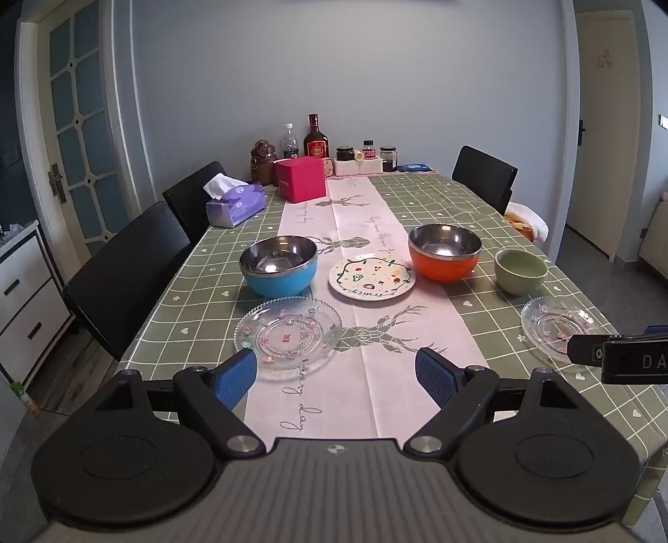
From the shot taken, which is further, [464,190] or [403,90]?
[403,90]

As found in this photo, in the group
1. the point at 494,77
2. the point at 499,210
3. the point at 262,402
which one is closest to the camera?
the point at 262,402

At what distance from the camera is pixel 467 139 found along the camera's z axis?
1217 millimetres

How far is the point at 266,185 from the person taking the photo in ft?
3.757

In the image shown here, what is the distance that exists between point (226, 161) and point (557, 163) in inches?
65.39

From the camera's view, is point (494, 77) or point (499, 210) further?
point (494, 77)

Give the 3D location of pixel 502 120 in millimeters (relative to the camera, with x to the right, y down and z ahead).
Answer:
(781, -734, 1166)

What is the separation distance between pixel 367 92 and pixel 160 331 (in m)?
1.146

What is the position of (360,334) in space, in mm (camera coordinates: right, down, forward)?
(35, 78, 423)

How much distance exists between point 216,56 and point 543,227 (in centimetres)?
155.1

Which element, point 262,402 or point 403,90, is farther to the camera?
point 403,90

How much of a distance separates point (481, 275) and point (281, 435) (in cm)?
43.5

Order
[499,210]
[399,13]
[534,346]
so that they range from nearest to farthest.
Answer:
[534,346]
[499,210]
[399,13]

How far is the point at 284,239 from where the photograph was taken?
1.792 feet

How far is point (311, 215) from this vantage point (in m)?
0.827

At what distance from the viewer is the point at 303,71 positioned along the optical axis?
104.3cm

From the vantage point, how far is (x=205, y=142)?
116.4 cm

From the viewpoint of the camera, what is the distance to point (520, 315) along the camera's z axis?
16.69 inches

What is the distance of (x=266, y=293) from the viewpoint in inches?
18.93

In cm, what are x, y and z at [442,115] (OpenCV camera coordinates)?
(46.3, -70.4, 116.0)

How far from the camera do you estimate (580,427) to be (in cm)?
5.1

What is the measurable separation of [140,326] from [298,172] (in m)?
0.628

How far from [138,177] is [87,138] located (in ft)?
1.686
